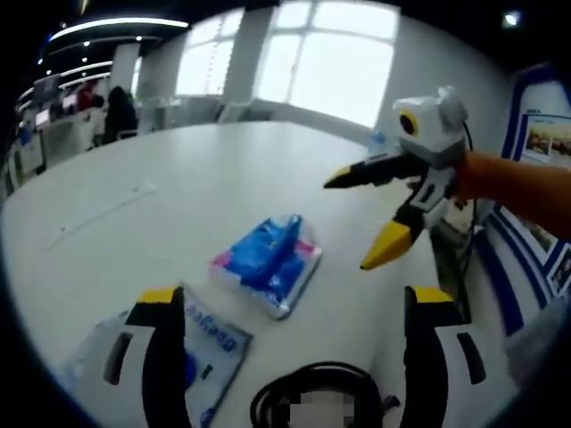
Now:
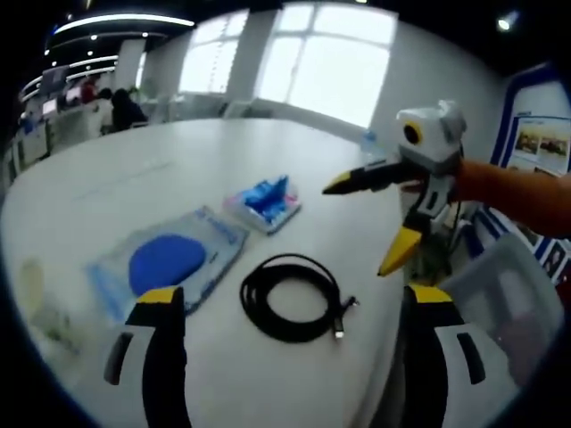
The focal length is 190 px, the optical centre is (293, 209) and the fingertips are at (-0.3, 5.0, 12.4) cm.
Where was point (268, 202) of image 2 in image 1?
[278, 261]
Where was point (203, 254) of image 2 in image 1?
[192, 365]
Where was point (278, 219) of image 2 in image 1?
[292, 294]
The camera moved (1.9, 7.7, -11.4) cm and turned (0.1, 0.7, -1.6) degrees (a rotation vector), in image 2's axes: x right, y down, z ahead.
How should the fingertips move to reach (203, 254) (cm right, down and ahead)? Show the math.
In image 1: (192, 365)
Lens distortion: too large to triangulate
Depth ≈ 21.3 cm
Right of the camera ≈ -11.1 cm
Down from the camera ≈ 5.6 cm
From the fingertips = (right, down, depth) − fingertips = (-11.1, 5.6, 21.3) − (-0.3, 5.0, 12.4) = (-10.8, 0.6, 8.9) cm
Between the fingers? no
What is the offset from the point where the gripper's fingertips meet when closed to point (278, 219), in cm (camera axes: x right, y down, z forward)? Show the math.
In image 1: (292, 294)
Lens distortion: small
With the camera's turn undone = (292, 294) rotated by (-0.1, -0.7, 1.6) degrees = (287, 294)
Disparity in y = 294 − 219 = 75 px
Pixels from centre = 294 − 209 = 85 px
Depth = (focal length × move down − pixels from centre × move ahead) / disparity = (190 × 7.7 − 85 × (-11.4)) / 75 = (1463 − (-969)) / 75 = 2432 / 75 = 32.4 cm
Right of the camera = (x − centre x) × depth / focal length = (278 − 293) × 32.4 / 190 = -2.6 cm
Down from the camera = (y − centre y) × depth / focal length = (219 − 209) × 32.4 / 190 = 1.7 cm
From the fingertips = (right, down, depth) − fingertips = (-2.6, 1.7, 32.4) − (-0.3, 5.0, 12.4) = (-2.3, -3.3, 20.0) cm
Between the fingers? no
